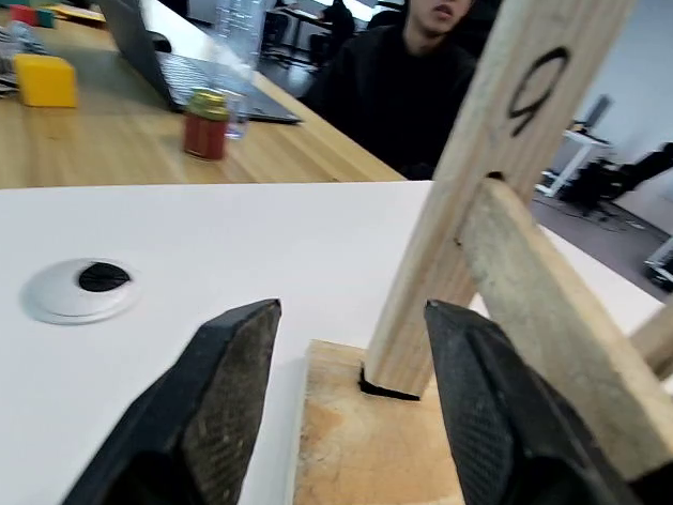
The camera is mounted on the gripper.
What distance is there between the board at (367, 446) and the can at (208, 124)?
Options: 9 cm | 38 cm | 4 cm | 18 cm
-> 38 cm
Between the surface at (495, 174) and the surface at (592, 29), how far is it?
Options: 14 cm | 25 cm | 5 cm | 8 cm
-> 5 cm
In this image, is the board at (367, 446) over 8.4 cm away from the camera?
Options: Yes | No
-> Yes
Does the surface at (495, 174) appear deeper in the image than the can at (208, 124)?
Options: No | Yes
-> No
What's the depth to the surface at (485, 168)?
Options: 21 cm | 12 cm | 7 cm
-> 12 cm
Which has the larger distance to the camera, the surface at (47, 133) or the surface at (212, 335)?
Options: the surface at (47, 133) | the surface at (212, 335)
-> the surface at (47, 133)
